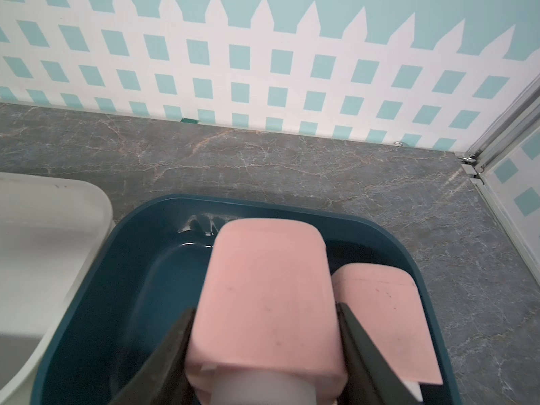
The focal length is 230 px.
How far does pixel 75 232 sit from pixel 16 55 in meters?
0.329

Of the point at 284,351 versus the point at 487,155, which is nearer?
the point at 284,351

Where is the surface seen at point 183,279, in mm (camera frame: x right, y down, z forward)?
(-87, 71, 225)

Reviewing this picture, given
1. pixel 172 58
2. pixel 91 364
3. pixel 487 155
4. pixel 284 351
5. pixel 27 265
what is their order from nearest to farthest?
pixel 284 351, pixel 91 364, pixel 27 265, pixel 172 58, pixel 487 155

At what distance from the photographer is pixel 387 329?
141 millimetres

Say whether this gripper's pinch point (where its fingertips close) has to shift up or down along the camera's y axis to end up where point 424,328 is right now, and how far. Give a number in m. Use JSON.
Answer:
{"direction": "down", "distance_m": 0.024}

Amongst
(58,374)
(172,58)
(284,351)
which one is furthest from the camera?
(172,58)

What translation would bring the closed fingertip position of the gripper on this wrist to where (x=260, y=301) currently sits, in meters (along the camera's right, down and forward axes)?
(-0.001, -0.016, -0.017)

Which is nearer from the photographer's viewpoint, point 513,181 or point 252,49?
point 252,49

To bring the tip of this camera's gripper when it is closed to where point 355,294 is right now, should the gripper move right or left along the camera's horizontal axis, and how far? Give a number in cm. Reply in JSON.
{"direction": "right", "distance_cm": 5.9}

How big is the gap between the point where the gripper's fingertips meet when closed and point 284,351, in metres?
0.028

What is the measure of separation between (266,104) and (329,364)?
0.372 m

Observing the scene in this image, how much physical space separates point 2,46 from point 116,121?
200mm

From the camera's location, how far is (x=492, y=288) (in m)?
0.254

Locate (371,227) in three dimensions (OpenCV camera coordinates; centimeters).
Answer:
(9.0, 2.0, 20.4)

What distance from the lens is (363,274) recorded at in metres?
0.160

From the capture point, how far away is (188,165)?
31.5 cm

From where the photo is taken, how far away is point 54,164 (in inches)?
11.66

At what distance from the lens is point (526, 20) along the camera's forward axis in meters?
0.283

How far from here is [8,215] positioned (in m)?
0.241

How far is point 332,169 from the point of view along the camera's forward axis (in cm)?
33.5

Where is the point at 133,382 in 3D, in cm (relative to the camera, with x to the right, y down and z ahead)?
(-3.7, 4.5, 6.1)

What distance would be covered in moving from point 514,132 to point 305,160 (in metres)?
0.325

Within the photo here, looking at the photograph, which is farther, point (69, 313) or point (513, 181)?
point (513, 181)

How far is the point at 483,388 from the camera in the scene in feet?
0.662

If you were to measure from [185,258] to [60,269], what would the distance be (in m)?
0.120

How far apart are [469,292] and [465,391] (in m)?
0.091
